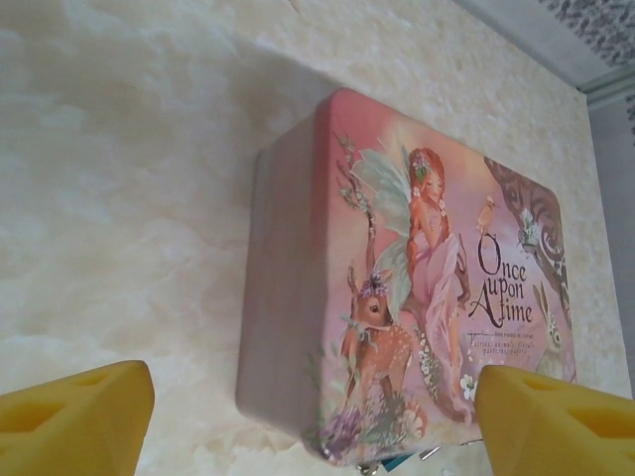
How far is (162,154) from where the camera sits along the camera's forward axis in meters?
0.226

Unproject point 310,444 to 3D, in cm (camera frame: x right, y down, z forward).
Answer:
(0.0, 8.3, 15.8)

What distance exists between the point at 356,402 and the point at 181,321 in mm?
106

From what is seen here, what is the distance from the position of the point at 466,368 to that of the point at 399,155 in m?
0.127

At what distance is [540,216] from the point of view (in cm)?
30.0

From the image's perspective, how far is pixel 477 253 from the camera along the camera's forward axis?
0.807ft

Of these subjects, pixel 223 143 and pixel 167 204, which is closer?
pixel 167 204

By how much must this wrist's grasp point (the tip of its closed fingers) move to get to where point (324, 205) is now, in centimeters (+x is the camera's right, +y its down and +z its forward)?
(0.6, -5.1, 8.8)

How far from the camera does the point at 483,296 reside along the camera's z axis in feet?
0.795

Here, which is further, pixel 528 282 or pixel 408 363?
pixel 528 282

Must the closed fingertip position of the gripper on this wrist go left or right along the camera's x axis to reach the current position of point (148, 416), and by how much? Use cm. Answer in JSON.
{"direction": "left", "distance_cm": 4.0}

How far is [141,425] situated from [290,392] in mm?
96

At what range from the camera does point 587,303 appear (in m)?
0.529

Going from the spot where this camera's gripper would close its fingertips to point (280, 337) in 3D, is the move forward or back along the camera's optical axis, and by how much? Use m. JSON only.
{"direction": "forward", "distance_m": 0.101}

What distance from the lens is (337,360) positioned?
0.555 feet

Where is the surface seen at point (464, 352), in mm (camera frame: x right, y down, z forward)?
(88, 64, 223)

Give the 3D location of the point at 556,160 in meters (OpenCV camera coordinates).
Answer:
(0.345, -0.114, 0.544)

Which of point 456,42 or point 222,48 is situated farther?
point 456,42

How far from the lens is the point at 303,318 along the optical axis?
179mm

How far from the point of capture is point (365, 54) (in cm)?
34.4

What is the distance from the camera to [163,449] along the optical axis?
0.660 feet

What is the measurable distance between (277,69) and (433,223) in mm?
161

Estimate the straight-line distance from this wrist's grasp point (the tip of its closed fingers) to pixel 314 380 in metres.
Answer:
0.075

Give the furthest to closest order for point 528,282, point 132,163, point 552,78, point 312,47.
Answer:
1. point 552,78
2. point 312,47
3. point 528,282
4. point 132,163

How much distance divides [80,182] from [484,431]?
8.13 inches

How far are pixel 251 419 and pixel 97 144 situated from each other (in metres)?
0.178

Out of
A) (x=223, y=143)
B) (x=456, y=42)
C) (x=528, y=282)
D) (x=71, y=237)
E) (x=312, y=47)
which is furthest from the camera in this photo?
(x=456, y=42)
